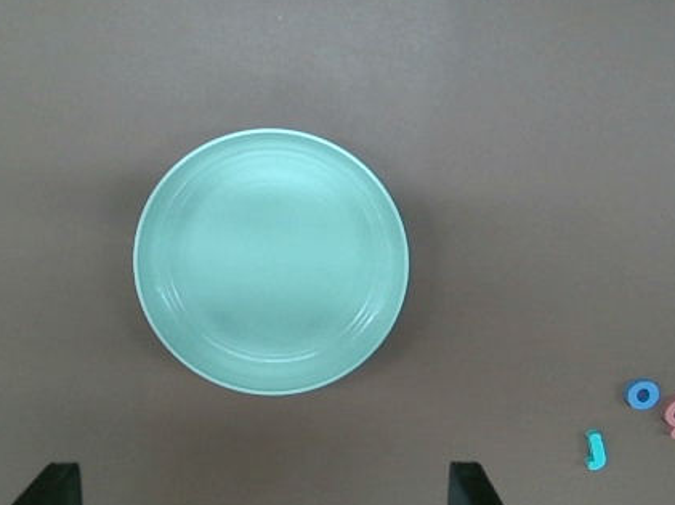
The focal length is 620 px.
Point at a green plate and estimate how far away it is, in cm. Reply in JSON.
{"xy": [271, 246], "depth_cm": 46.7}
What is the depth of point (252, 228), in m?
0.46
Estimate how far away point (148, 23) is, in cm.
43.8
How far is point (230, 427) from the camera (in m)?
0.50
